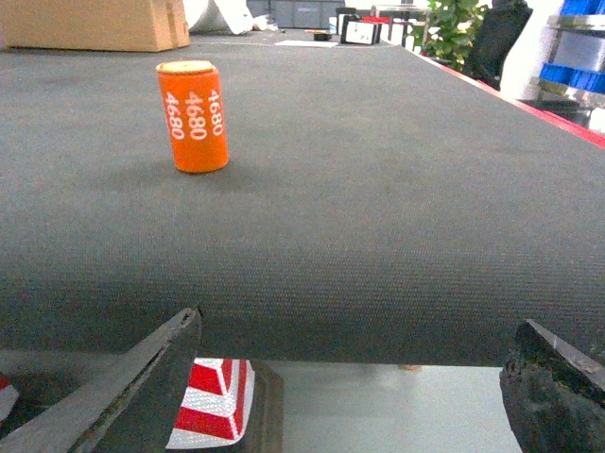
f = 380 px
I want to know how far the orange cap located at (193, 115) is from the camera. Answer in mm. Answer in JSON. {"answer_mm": 292}
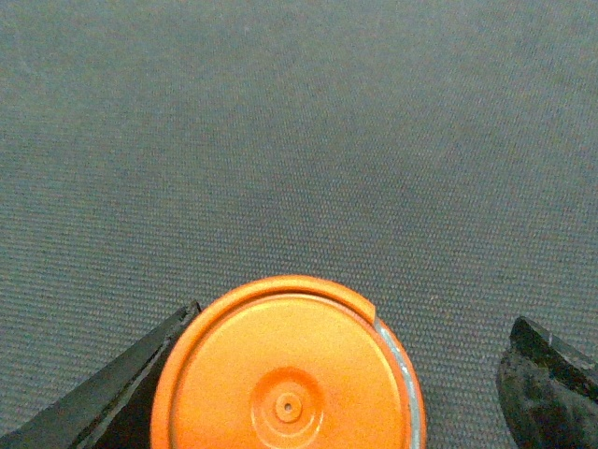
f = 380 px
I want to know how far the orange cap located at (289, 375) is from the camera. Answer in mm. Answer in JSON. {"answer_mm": 70}
